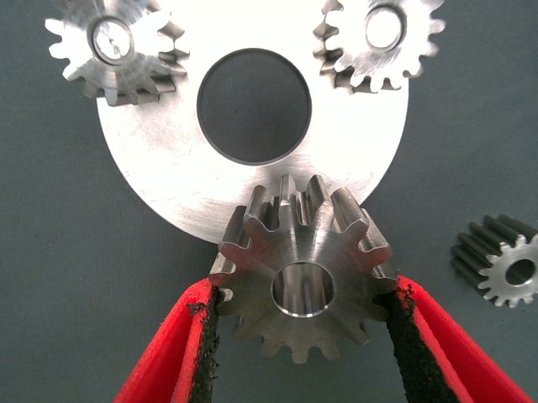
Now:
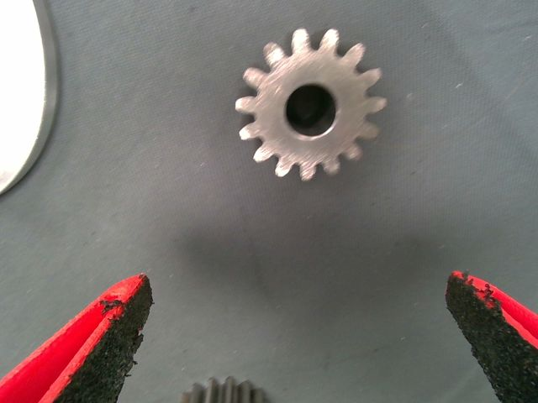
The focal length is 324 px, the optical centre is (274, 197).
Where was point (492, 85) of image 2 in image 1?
out of view
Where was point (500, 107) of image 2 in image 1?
out of view
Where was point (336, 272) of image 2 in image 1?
hidden
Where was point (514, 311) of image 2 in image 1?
on the gripper
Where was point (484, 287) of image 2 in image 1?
on the gripper
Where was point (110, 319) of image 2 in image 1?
on the gripper
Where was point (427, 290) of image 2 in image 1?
hidden
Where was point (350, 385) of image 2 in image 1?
out of view
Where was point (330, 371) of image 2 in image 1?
out of view
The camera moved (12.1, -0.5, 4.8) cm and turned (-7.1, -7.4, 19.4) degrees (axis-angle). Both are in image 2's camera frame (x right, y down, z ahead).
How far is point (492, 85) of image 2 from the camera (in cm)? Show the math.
Same point in image 1: out of view, so can't triangulate
Depth ≈ 11.1 cm
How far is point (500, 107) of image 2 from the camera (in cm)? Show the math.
Same point in image 1: out of view, so can't triangulate
Depth ≈ 11.5 cm
